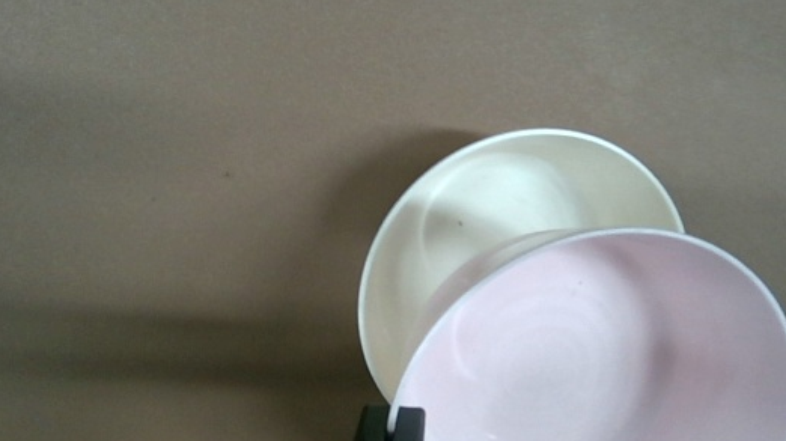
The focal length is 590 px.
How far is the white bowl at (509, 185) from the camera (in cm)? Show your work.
Real size ≈ 11.3 cm
Opposite edges: (359, 312), (630, 155)
Size in pixels = √((630 - 359)² + (312 - 155)²) = 313 px
Distance from the camera = focal length × real size / size in pixels = 590 × 11.3 / 313 = 21.3 cm
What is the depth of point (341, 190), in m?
0.22
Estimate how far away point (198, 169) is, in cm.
20.5
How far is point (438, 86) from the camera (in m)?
0.21
